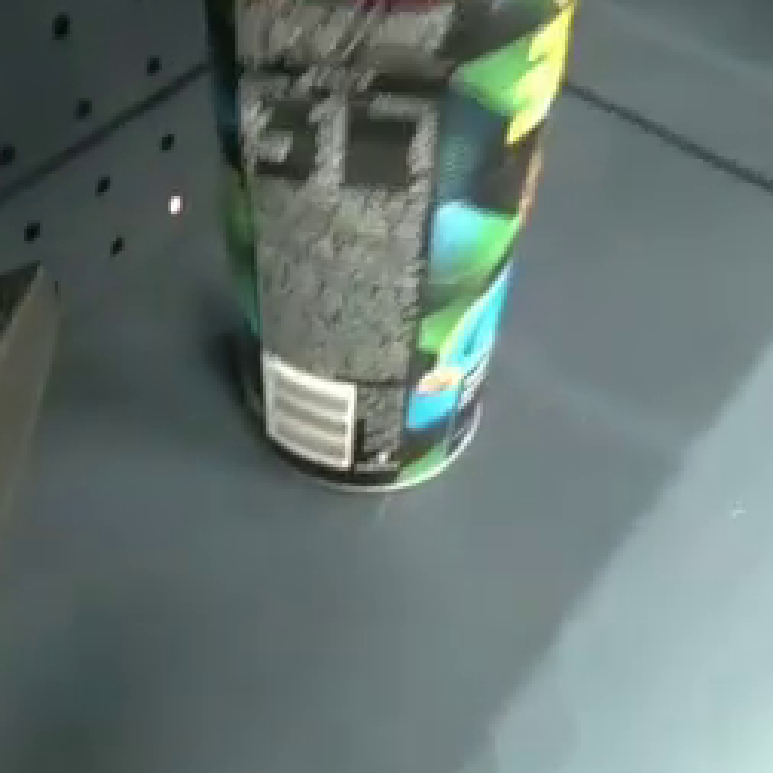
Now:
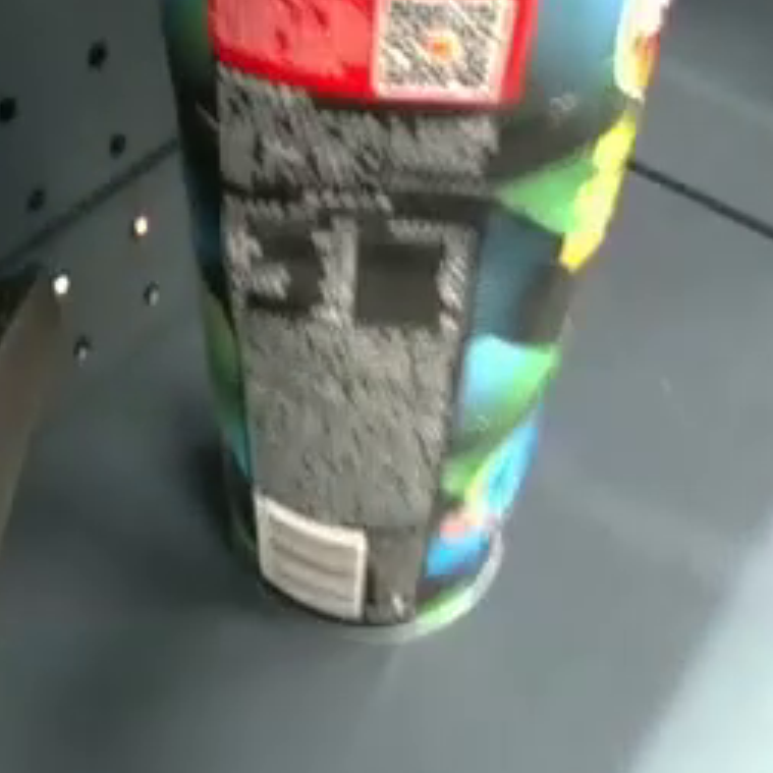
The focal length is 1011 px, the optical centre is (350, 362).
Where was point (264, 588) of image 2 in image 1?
[269, 447]
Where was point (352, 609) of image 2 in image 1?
[344, 462]
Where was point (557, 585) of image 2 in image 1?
[528, 454]
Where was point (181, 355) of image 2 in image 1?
[202, 263]
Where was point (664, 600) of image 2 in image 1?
[622, 469]
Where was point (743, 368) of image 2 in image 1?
[705, 282]
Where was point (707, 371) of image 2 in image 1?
[671, 284]
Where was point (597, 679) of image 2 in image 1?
[559, 530]
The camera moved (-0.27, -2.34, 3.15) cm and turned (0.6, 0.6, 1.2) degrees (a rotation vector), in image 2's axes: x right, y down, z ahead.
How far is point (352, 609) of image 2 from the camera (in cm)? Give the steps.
In image 1: (344, 462)
Lens distortion: small
Corrected for the turn = (344, 462) rotated by (-0.6, -0.6, -1.2) degrees = (336, 473)
Shift in y = 473 − 609 = -136 px
Pixels from centre = 473 − 362 = 111 px
Depth = (focal length × move down − pixels from centre × move ahead) / shift = (1011 × (-2.34) − 111 × 3.15) / (-136) = (-2365.74 − 349.65) / (-136) = -2715.39 / (-136) = 20.0 cm
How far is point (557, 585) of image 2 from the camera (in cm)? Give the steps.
In image 1: (528, 454)
Lens distortion: small
Corrected for the turn = (528, 454) rotated by (-0.6, -0.6, -1.2) degrees = (519, 461)
Shift in y = 461 − 585 = -124 px
Pixels from centre = 461 − 362 = 99 px
Depth = (focal length × move down − pixels from centre × move ahead) / shift = (1011 × (-2.34) − 99 × 3.15) / (-124) = (-2365.74 − 311.85) / (-124) = -2677.59 / (-124) = 21.6 cm
